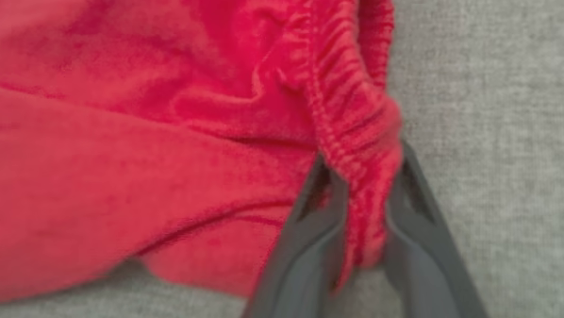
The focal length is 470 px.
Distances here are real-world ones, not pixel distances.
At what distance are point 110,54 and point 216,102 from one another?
34 mm

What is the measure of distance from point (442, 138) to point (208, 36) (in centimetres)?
6.1

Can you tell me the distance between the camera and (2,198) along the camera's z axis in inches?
4.54

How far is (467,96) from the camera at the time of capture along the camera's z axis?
94 mm

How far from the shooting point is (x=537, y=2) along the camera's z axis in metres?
0.10

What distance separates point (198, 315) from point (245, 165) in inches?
1.20

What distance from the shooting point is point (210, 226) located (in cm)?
9.9

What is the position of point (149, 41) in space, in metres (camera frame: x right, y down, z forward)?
(-0.032, -0.029, 0.119)

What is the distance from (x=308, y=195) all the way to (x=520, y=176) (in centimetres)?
4.0

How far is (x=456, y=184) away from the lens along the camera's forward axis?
0.281 feet

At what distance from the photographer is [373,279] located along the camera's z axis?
0.08 m

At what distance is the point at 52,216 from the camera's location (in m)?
0.11

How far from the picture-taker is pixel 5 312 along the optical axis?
115 millimetres

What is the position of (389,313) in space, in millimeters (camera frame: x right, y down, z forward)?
(19, 27, 80)

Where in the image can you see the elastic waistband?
(336, 29)

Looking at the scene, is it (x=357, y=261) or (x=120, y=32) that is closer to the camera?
(x=357, y=261)

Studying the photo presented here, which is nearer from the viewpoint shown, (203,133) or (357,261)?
(357,261)
